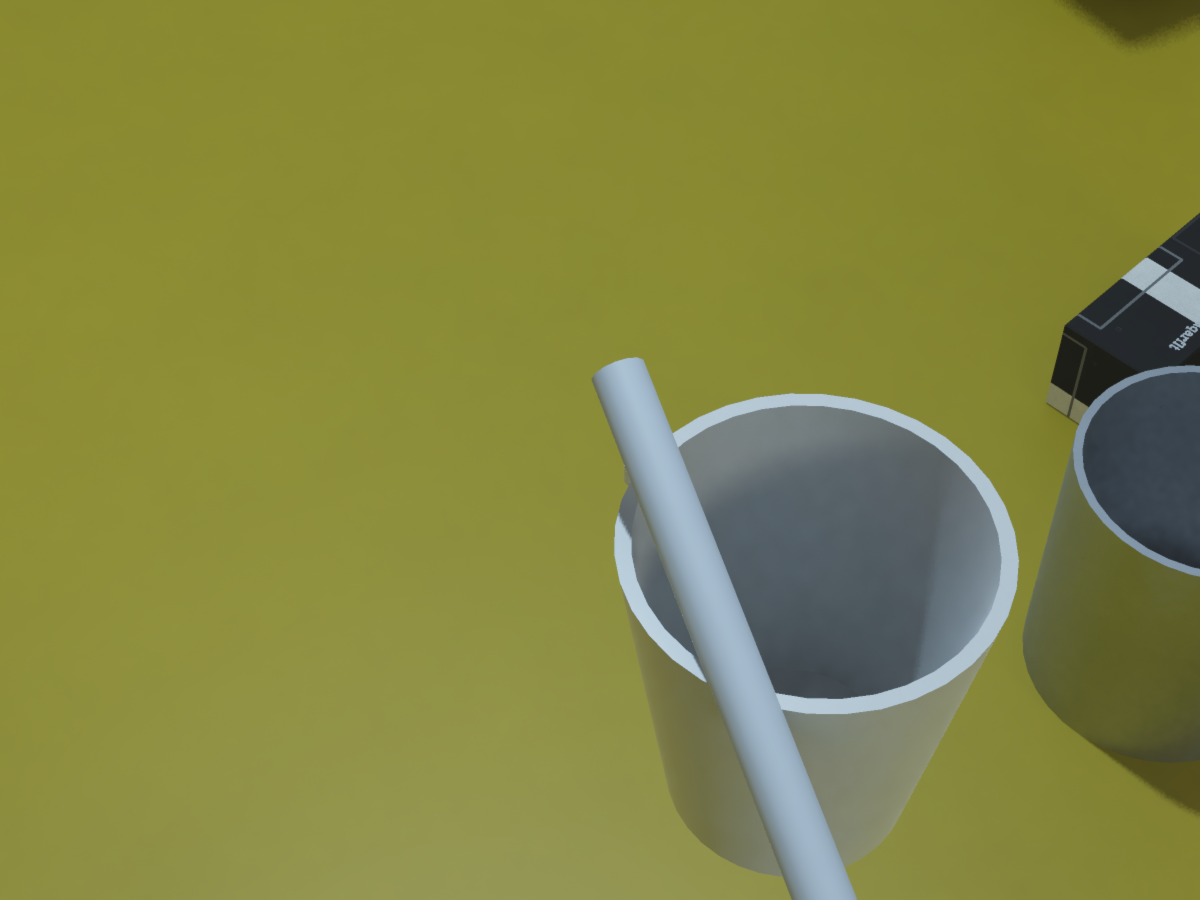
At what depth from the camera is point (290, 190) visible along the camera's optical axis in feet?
2.93

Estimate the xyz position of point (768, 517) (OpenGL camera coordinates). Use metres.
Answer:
(0.033, -0.013, -0.393)

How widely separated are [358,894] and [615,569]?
0.527ft

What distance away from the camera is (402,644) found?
733 mm

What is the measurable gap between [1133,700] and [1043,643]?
0.04 metres

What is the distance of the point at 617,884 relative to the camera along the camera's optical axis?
66.9 centimetres

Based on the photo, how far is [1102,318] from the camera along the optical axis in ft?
2.54

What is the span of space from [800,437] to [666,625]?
0.149 feet

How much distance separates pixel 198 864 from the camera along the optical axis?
2.215 ft

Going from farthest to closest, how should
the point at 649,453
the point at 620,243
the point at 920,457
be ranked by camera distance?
the point at 620,243 → the point at 920,457 → the point at 649,453

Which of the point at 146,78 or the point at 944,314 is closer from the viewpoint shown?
the point at 944,314

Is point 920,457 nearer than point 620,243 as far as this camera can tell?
Yes

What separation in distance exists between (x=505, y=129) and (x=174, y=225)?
15.7 centimetres

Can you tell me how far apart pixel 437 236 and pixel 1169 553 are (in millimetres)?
338

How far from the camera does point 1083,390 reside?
0.79 metres

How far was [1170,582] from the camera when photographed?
62.6 centimetres

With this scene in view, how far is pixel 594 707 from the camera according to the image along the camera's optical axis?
2.345 ft

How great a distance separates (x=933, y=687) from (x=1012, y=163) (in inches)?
23.87

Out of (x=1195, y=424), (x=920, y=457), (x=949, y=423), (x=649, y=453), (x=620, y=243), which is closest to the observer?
(x=649, y=453)

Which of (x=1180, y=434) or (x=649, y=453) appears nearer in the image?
(x=649, y=453)

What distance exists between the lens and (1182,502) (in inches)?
28.55

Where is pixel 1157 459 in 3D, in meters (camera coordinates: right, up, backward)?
(0.198, -0.003, -0.709)

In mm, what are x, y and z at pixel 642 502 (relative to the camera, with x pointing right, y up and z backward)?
(7, -9, -343)
